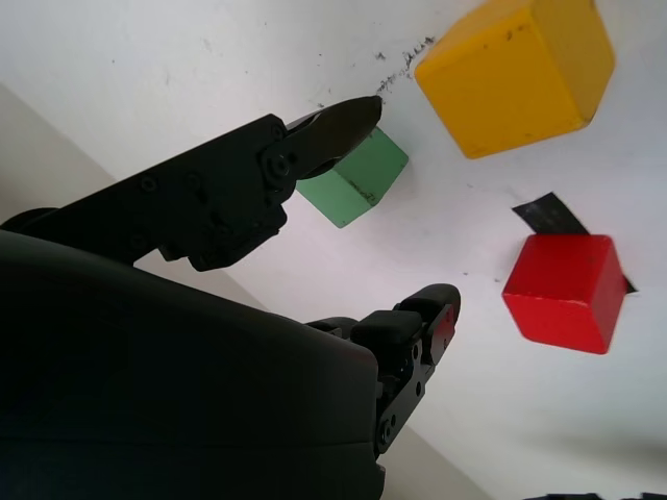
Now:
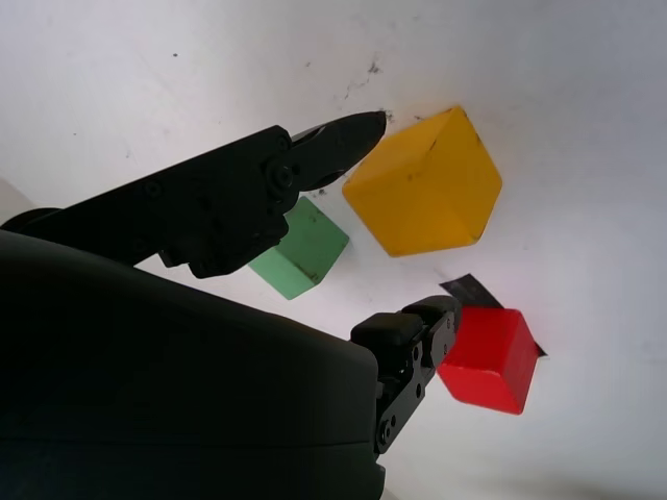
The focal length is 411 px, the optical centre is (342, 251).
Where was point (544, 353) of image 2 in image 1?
[634, 289]
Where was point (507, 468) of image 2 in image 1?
[565, 421]
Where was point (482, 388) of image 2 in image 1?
[561, 322]
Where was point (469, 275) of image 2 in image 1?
[551, 194]
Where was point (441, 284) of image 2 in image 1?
[514, 209]
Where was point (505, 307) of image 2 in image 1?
[592, 233]
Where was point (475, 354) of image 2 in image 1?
[556, 284]
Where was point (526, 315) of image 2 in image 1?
[617, 242]
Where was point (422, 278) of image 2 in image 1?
[494, 200]
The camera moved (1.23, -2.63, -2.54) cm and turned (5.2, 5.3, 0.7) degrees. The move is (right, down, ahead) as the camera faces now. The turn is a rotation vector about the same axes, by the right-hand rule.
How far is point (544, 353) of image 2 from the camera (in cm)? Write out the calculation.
In image 1: (634, 289)
Lens distortion: small
Corrected for the turn = (634, 289) rotated by (-5.2, -5.3, -0.7) degrees = (584, 321)
Shift in x = 584 - 544 = 40 px
Pixels from centre = 584 - 342 = 242 px
Depth = (focal length · move right - pixels from centre · move ahead) / shift = (411 · 1.23 - 242 · (-2.54)) / 40 = (505.53 - (-614.68)) / 40 = 1120.21 / 40 = 28.0 cm
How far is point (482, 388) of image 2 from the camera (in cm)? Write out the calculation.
In image 1: (561, 322)
Lens distortion: small
Corrected for the turn = (561, 322) rotated by (-5.2, -5.3, -0.7) degrees = (519, 355)
Shift in x = 519 - 482 = 37 px
Pixels from centre = 519 - 342 = 177 px
Depth = (focal length · move right - pixels from centre · move ahead) / shift = (411 · 1.23 - 177 · (-2.54)) / 37 = (505.53 - (-449.58)) / 37 = 955.11 / 37 = 25.8 cm
